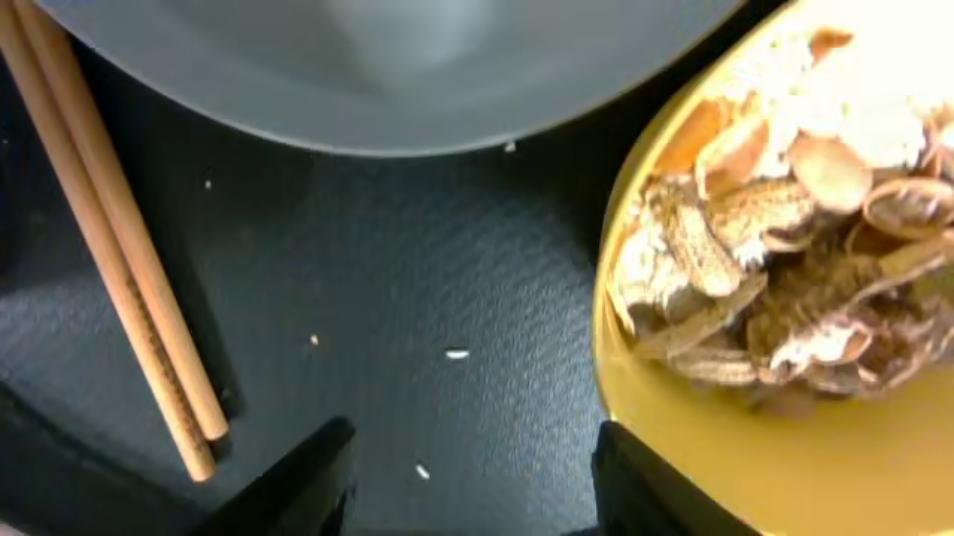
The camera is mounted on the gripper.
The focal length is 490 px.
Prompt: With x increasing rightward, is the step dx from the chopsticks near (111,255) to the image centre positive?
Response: yes

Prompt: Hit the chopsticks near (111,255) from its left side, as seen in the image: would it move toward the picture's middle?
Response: yes

